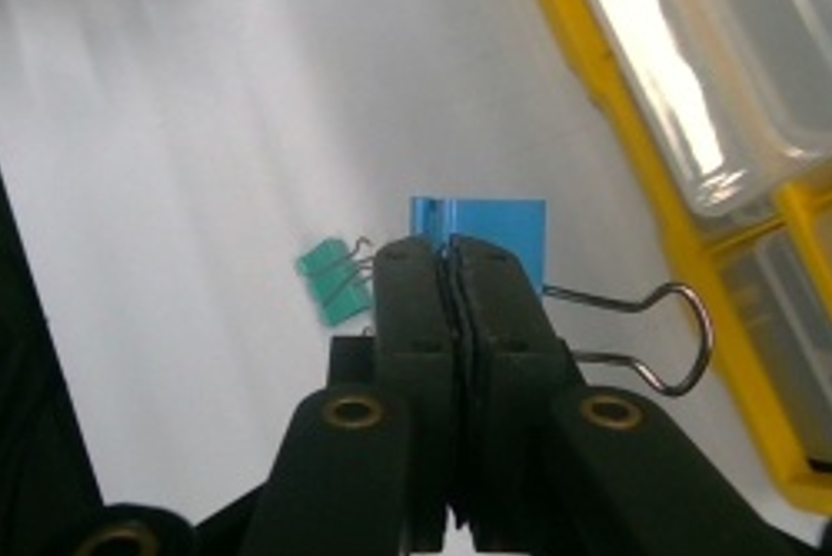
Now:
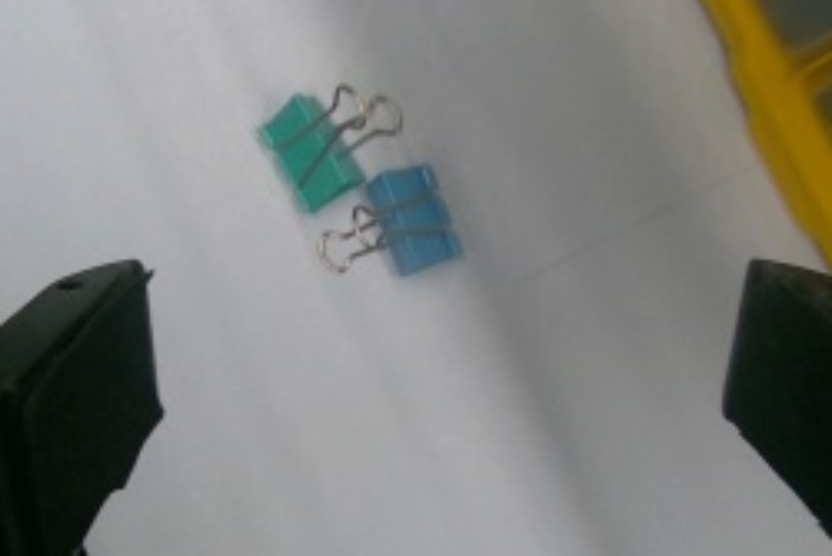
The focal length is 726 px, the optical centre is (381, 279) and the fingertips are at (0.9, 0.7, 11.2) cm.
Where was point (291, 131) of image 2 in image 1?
[321, 264]
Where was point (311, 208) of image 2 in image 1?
[331, 322]
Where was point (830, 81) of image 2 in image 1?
[725, 263]
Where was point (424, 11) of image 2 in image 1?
[429, 182]
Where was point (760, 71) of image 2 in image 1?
[679, 245]
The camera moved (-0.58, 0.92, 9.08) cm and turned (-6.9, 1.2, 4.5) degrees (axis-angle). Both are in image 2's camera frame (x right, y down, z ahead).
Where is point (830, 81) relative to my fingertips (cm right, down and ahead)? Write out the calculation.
In image 1: (725, 263)
Lens distortion: small
Corrected for the turn = (725, 263) rotated by (6.9, -1.2, -4.5) degrees = (705, 149)
Shift in x = 705 - 830 = -125 px
Pixels from centre = 705 - 381 = 324 px
Depth = (focal length * move right - pixels from centre * move ahead) / shift = (726 * (-0.58) - 324 * 9.08) / (-125) = (-421.08 - 2941.92) / (-125) = -3363 / (-125) = 26.9 cm
Right of the camera ~ 16.8 cm
Down from the camera ~ -7.4 cm
From the fingertips = (right, down, depth) - fingertips = (16.8, -7.4, 26.9) - (0.9, 0.7, 11.2) = (15.9, -8.1, 15.7) cm
Between the fingers? no
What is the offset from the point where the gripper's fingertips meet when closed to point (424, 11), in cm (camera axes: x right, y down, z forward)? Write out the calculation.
In image 1: (429, 182)
Lens distortion: small
Corrected for the turn = (429, 182) rotated by (6.9, -1.2, -4.5) degrees = (403, 88)
Shift in y = 88 - 11 = 77 px
Pixels from centre = 88 - 279 = -191 px
Depth = (focal length * move down - pixels from centre * move ahead) / shift = (726 * 0.92 - (-191) * 9.08) / 77 = (667.92 - (-1734.28)) / 77 = 2402.2 / 77 = 31.2 cm
Right of the camera = (x - centre x) * depth / focal length = (424 - 381) * 31.2 / 726 = 1.8 cm
Down from the camera = (y - centre y) * depth / focal length = (11 - 279) * 31.2 / 726 = -11.5 cm
From the fingertips = (right, down, depth) - fingertips = (1.8, -11.5, 31.2) - (0.9, 0.7, 11.2) = (0.9, -12.2, 20.0) cm
Between the fingers? no
